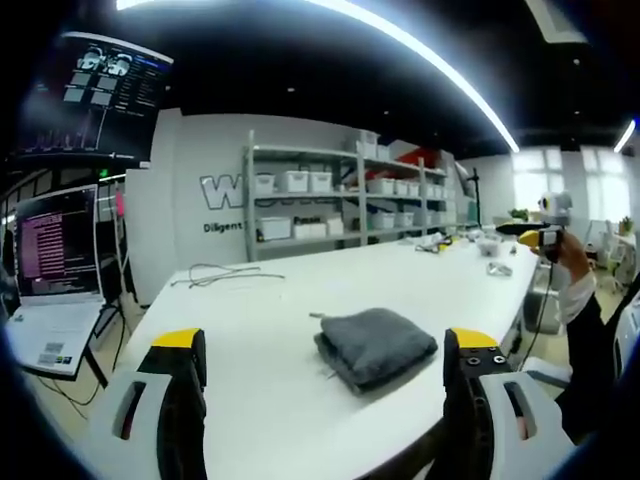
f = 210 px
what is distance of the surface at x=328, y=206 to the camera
Approx. 3869mm.
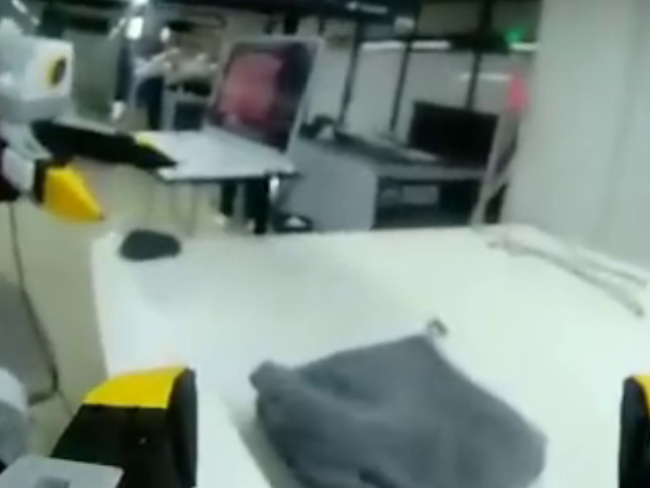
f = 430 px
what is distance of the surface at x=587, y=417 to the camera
Approx. 386mm.
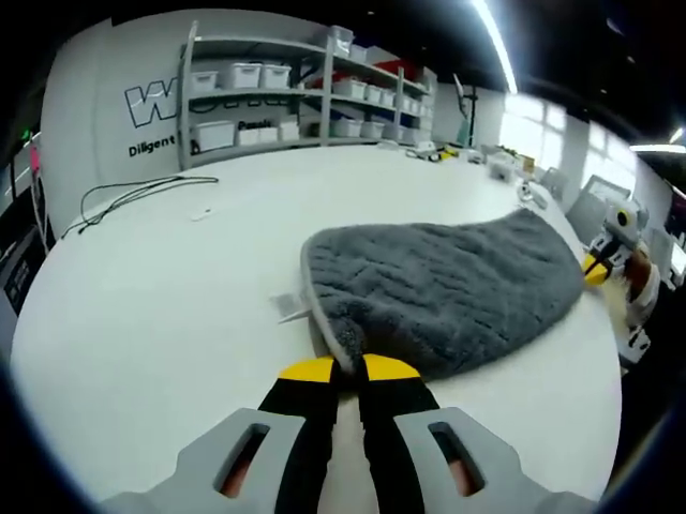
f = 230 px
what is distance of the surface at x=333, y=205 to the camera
Approx. 355mm.
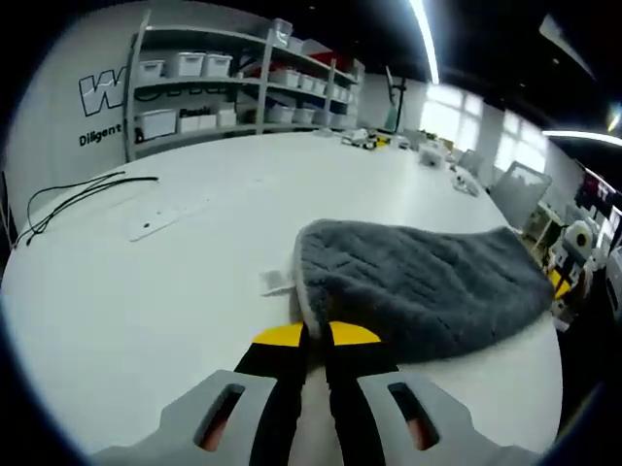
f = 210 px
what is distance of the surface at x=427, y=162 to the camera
Approx. 921mm.
